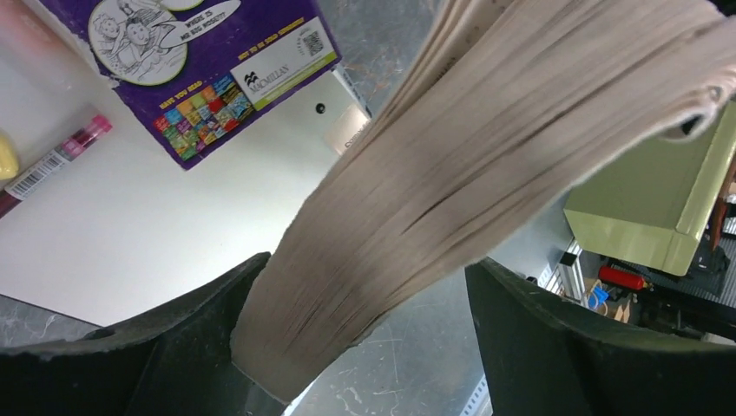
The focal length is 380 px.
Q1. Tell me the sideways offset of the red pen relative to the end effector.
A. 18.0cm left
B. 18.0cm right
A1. A

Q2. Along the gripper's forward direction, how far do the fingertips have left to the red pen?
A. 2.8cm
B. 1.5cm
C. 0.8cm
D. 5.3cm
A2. D

